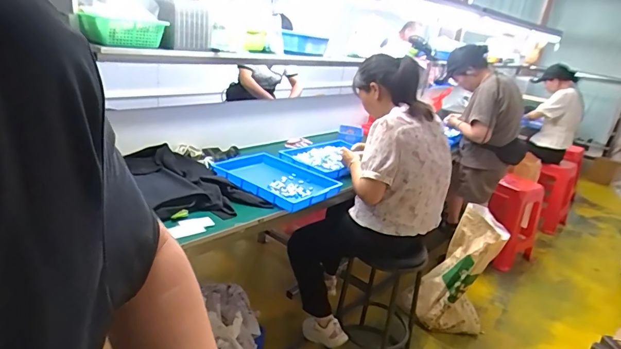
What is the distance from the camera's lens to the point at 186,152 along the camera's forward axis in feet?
5.217

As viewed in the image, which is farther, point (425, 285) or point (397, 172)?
point (425, 285)

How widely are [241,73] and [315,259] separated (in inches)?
53.67

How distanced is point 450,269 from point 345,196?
772 millimetres

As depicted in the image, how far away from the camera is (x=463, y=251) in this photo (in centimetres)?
199.5

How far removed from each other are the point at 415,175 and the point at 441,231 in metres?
1.555

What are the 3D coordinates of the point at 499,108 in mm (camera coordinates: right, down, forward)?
(966, -336, 2077)

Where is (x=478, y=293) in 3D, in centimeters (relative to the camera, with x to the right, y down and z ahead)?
(96.2, 67.9, 232.1)

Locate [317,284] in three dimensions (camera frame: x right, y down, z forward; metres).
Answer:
(0.032, 0.469, 1.723)

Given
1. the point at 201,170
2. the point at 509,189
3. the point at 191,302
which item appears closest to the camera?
the point at 191,302

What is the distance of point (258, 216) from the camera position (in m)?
1.251

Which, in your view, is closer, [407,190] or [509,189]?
[407,190]

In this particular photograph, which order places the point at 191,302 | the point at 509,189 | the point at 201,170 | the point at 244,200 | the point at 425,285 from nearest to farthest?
the point at 191,302 < the point at 244,200 < the point at 201,170 < the point at 425,285 < the point at 509,189

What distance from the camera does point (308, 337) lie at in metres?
1.699

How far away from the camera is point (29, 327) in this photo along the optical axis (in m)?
0.189

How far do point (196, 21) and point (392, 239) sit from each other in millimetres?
1012

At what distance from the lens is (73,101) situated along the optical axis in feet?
0.695

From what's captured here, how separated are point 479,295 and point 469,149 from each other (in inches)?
33.06

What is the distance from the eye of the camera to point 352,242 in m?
1.573

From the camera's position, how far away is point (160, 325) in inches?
15.63

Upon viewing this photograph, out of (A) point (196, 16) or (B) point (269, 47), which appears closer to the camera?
(A) point (196, 16)

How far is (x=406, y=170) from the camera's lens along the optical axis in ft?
4.408

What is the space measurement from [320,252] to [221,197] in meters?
0.608
